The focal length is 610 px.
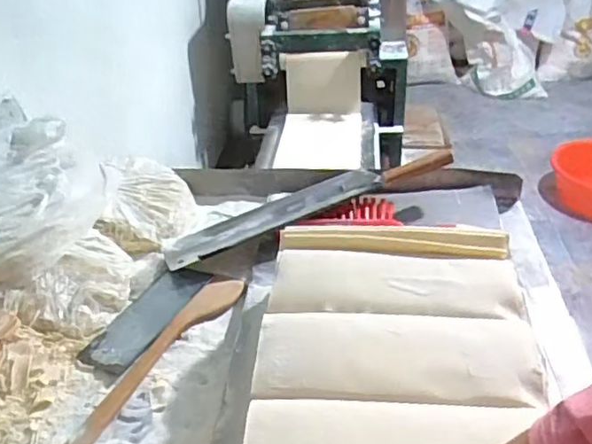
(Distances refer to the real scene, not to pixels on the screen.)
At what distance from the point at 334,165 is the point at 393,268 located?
5.661 feet

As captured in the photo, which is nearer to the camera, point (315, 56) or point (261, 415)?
point (261, 415)

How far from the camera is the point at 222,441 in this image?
62.1 cm

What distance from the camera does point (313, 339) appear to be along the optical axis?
586 mm

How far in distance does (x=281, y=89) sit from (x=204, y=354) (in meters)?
1.718

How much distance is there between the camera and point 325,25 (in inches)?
83.10

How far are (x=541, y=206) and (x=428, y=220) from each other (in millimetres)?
2000

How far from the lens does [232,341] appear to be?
2.478 ft

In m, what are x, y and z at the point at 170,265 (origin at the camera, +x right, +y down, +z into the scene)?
(-0.179, 0.062, 0.862)

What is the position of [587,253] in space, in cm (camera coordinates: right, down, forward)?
(113.7, 12.1, 242.9)

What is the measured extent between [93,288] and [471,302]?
0.475 m

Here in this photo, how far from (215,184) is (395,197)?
31.1 centimetres

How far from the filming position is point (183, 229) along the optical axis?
3.168 ft

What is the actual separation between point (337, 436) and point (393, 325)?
13.7 cm

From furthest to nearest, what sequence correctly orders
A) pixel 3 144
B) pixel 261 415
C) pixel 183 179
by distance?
1. pixel 183 179
2. pixel 3 144
3. pixel 261 415

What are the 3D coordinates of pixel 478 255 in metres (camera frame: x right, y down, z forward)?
(0.207, 0.038, 0.703)

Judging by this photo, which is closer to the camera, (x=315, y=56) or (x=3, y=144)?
(x=3, y=144)

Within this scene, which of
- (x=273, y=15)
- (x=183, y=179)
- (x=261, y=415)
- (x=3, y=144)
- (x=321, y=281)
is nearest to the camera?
(x=261, y=415)

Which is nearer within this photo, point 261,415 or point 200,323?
point 261,415

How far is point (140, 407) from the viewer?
0.679m

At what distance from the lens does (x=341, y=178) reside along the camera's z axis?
99.2 cm

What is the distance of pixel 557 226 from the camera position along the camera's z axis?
2.571 meters

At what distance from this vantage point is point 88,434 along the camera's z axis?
2.111 feet
